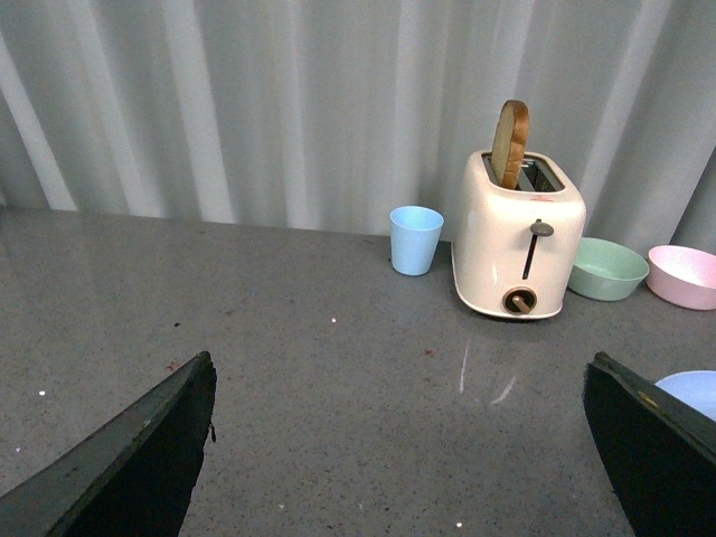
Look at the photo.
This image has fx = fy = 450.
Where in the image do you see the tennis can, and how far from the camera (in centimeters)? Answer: tennis can not visible
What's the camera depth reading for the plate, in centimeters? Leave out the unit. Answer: 43.6
